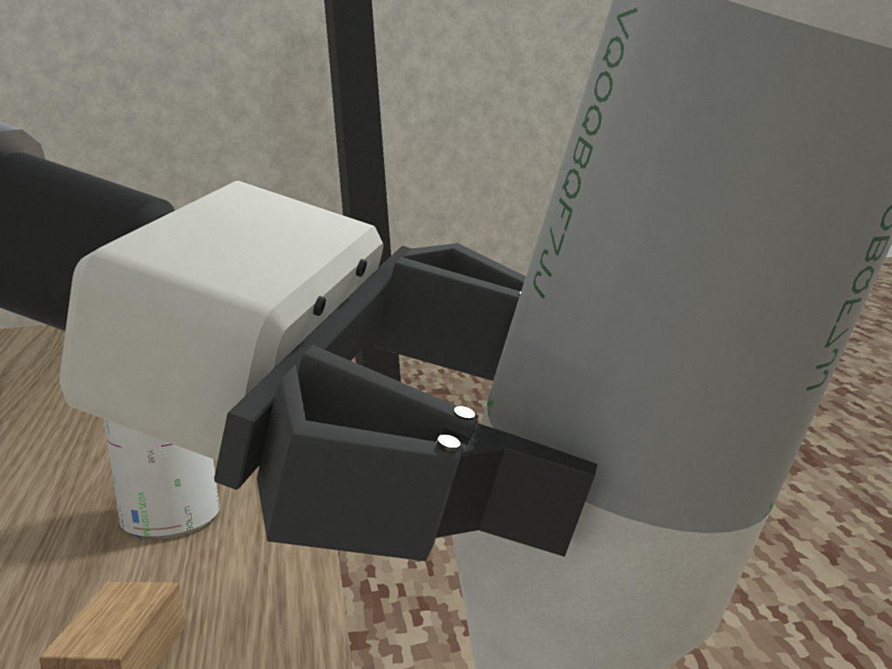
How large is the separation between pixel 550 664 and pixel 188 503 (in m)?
0.70

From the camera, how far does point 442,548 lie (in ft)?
9.08

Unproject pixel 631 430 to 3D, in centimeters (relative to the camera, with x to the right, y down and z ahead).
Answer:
(4.0, 2.1, 23.2)

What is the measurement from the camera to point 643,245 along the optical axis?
22.1cm

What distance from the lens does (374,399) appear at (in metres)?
0.24

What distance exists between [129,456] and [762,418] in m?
0.75

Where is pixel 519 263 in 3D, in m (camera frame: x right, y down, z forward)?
(0.353, -0.340, 5.125)

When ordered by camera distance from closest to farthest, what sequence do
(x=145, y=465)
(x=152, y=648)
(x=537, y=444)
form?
(x=537, y=444) < (x=152, y=648) < (x=145, y=465)

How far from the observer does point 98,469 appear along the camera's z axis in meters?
1.08

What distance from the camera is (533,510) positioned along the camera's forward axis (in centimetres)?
23.6

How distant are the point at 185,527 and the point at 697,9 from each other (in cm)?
79.5

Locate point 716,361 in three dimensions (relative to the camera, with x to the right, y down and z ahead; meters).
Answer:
(0.056, 0.006, 0.223)

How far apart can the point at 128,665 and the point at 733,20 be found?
609 mm

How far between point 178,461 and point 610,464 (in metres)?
0.72

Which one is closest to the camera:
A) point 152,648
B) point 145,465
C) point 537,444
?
point 537,444

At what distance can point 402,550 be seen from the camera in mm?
224

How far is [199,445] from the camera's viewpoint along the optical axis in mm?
250

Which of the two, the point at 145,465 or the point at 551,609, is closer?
the point at 551,609

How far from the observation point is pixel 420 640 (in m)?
2.35

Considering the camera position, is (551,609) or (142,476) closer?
(551,609)

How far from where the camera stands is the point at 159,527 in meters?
0.91

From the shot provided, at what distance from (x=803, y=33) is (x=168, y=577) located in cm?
75.5

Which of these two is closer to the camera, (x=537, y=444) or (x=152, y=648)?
(x=537, y=444)
